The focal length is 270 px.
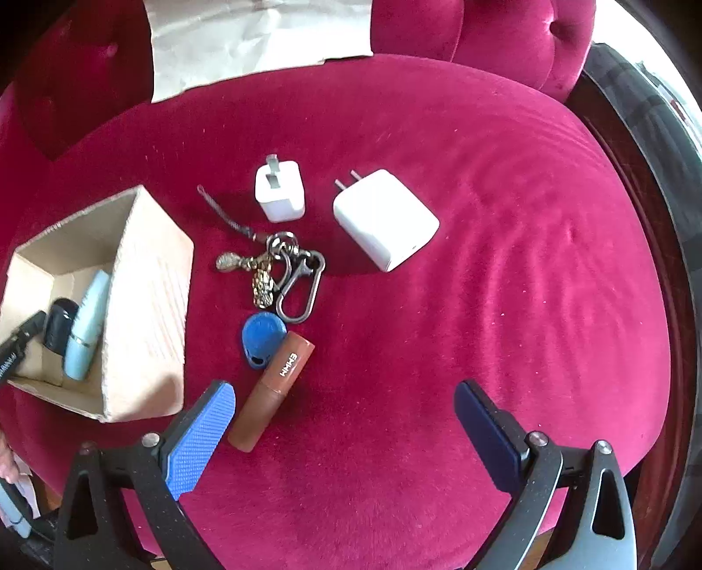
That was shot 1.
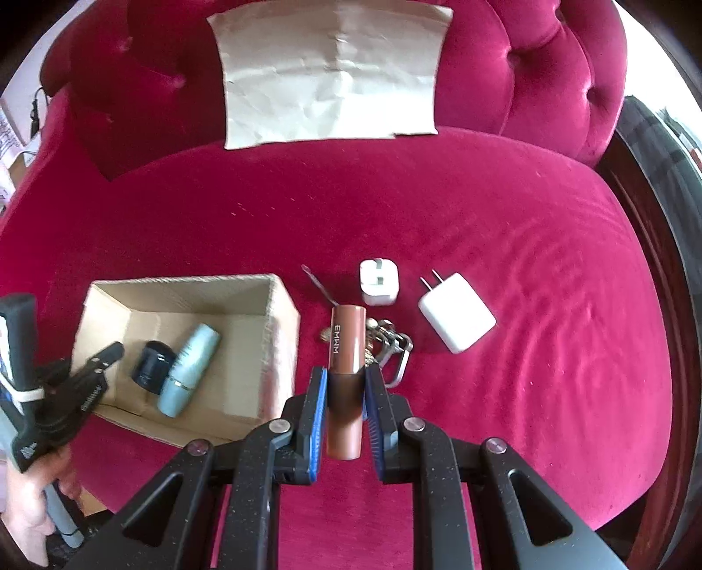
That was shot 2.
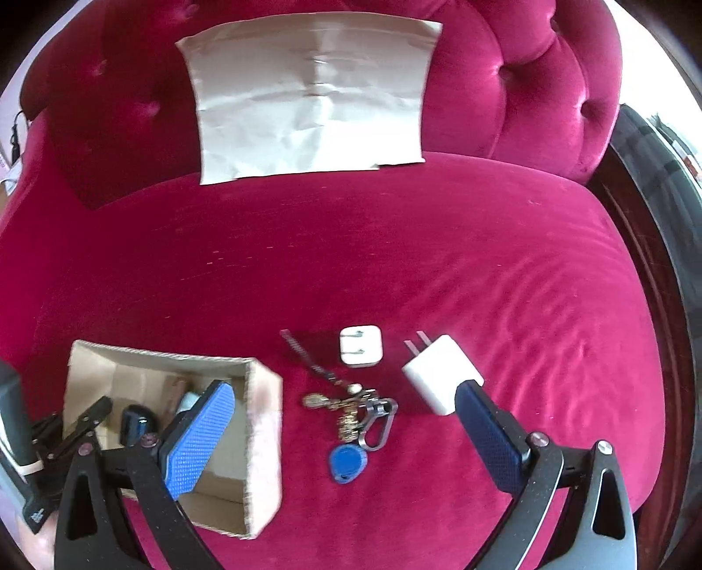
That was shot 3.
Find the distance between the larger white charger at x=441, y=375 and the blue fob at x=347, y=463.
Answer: about 9.8 centimetres
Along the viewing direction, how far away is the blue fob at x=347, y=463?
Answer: about 18.2 centimetres
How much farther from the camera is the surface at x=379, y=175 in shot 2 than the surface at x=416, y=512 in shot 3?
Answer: 11.4 centimetres
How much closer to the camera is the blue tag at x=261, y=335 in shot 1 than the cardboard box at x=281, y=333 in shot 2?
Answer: 2.3 centimetres
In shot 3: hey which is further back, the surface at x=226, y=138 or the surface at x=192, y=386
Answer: the surface at x=226, y=138
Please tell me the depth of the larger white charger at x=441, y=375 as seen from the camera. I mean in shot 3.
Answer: about 18.5 centimetres
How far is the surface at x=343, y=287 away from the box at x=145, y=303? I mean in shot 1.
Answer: about 11.1 centimetres
